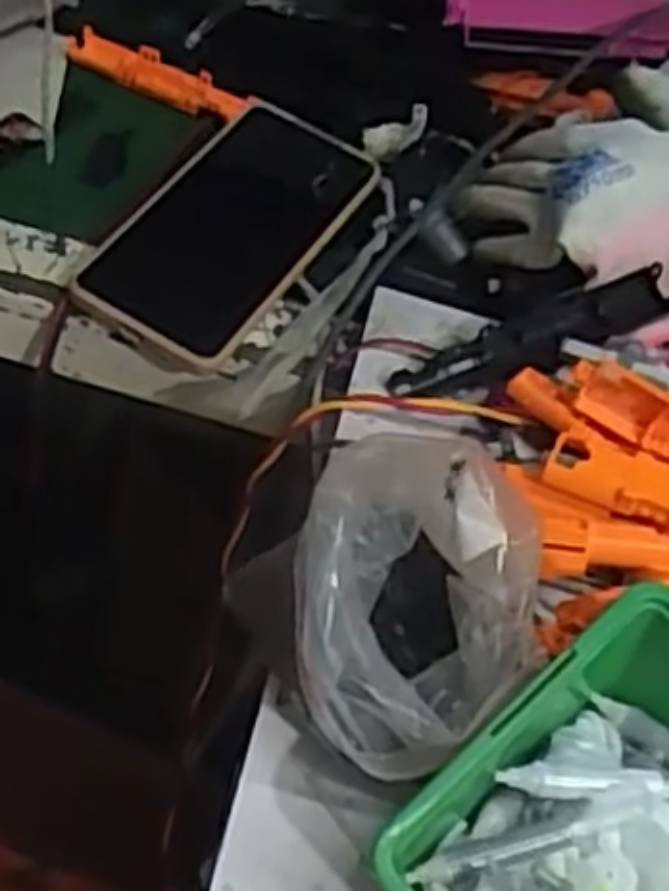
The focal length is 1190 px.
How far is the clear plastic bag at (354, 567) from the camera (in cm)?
38.3
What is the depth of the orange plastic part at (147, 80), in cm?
66.8
